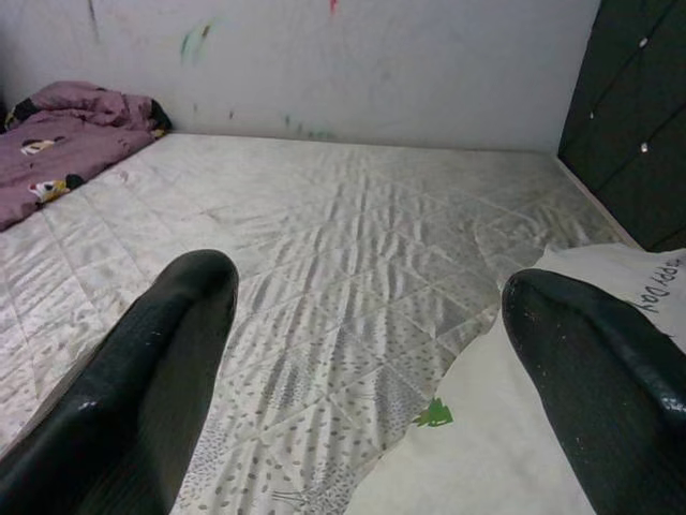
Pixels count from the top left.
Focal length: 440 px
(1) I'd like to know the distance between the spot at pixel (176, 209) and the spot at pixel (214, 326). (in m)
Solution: Around 0.950 m.
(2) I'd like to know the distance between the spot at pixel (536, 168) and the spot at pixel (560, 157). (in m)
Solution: Around 0.123 m.
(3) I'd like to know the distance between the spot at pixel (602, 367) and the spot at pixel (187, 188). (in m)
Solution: Around 1.099 m.
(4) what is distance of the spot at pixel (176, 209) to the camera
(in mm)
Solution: Around 967 mm.
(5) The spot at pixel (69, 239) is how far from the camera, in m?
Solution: Around 0.865 m.
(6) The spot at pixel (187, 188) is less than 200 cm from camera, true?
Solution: Yes.
